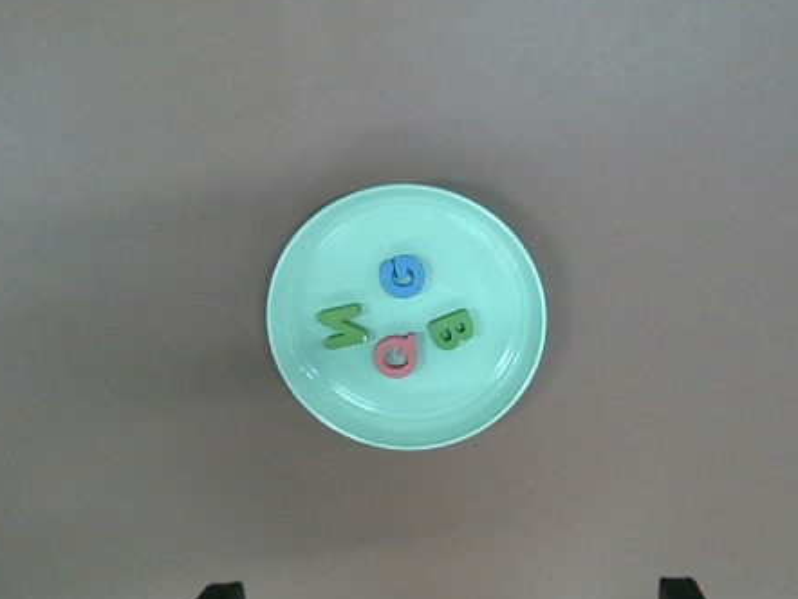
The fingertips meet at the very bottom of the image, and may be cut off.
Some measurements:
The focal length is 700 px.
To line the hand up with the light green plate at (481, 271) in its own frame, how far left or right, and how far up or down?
0.001 m right / 0.068 m up
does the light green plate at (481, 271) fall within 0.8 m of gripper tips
yes
